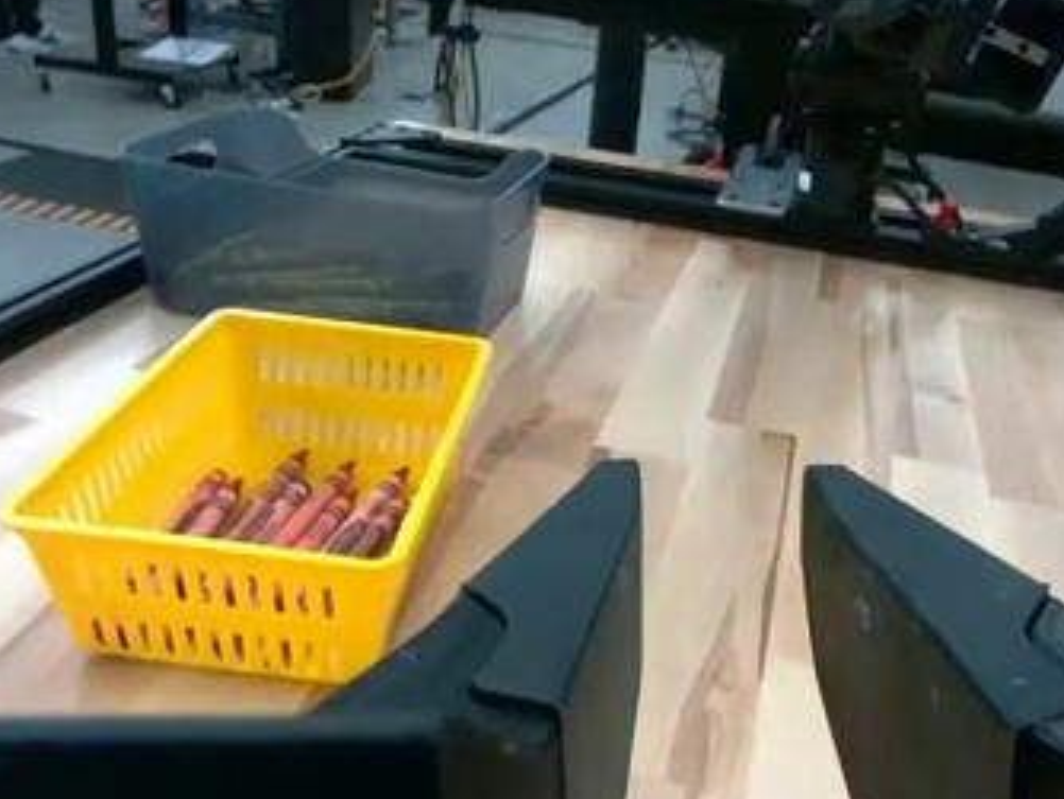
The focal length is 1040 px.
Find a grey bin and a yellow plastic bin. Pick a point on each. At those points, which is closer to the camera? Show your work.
Grey bin: pixel (301, 233), depth ≈ 49.4 cm
Yellow plastic bin: pixel (275, 383), depth ≈ 41.5 cm
Comparison: 41.5 < 49.4
Closer to the camera: yellow plastic bin
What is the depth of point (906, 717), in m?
0.077
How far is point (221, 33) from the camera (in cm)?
469.9
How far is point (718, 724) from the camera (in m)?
0.315
